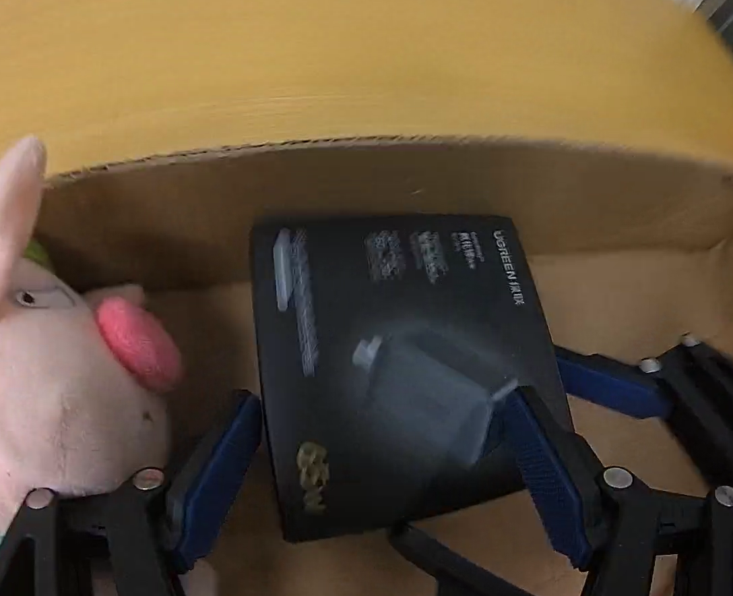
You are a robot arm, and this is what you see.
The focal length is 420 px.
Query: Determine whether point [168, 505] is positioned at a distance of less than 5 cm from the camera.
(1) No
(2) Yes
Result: 1
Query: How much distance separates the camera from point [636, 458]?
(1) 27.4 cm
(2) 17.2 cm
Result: 2
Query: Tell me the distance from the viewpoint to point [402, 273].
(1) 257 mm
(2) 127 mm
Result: 2
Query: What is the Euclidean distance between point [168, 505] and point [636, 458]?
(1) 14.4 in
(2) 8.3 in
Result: 2
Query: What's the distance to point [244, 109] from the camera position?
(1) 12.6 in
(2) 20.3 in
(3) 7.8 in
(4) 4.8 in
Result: 3
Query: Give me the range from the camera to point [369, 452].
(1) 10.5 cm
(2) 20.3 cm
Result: 1
